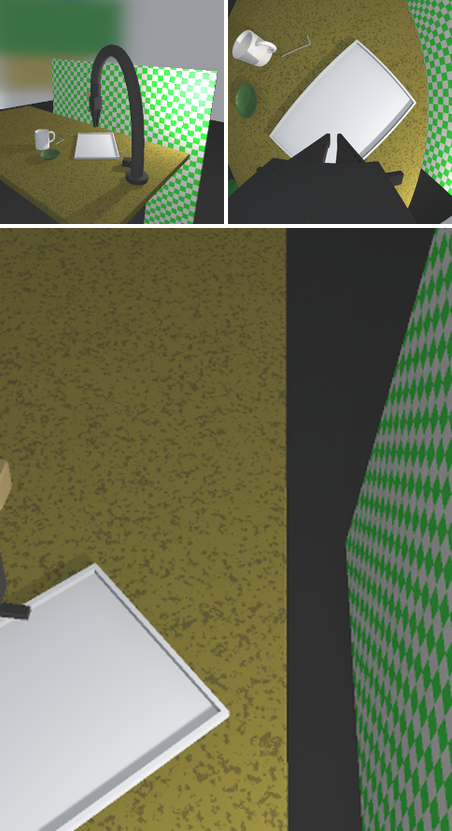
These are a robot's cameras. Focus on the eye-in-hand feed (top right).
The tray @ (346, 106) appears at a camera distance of 25.8 cm.
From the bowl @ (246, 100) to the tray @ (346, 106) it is 27.6 cm.
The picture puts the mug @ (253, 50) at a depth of 17.8 cm.
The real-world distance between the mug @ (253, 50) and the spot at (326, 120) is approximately 22.8 cm.
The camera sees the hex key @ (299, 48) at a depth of 24.3 cm.
